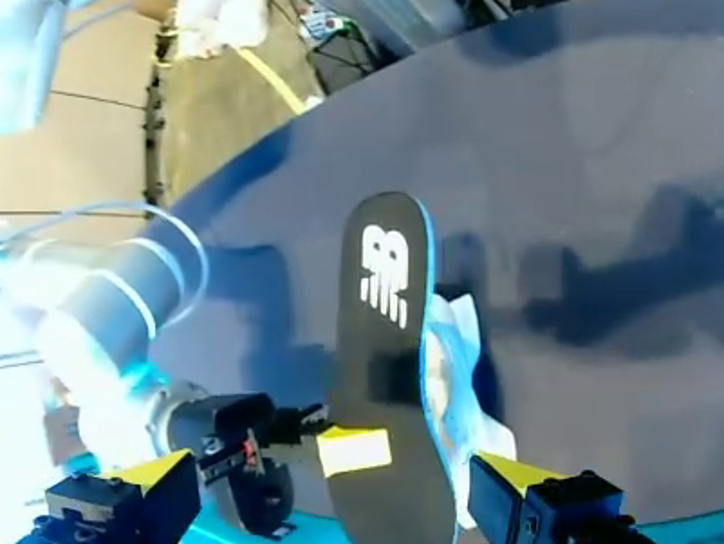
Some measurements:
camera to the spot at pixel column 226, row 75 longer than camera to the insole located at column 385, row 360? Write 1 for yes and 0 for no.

1

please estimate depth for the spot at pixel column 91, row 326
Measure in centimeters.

27.8

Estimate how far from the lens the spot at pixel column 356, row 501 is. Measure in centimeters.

21.4

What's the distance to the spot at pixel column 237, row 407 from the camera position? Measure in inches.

10.2

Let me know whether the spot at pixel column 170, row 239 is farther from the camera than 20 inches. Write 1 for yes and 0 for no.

1

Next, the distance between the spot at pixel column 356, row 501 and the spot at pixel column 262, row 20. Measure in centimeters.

211.3

